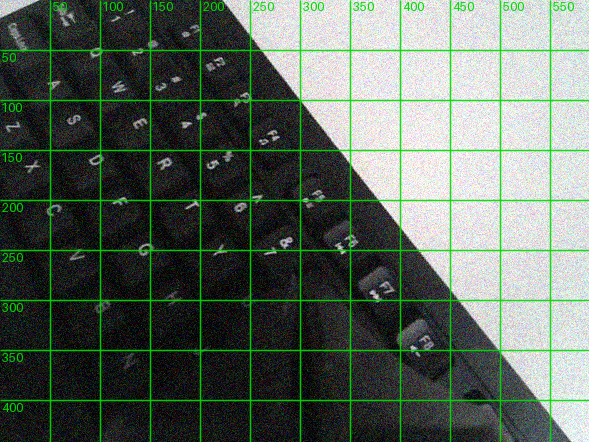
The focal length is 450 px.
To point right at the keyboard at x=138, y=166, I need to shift 5 centimeters to the left and 3 centimeters up.
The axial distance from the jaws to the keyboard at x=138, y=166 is 5 centimeters.
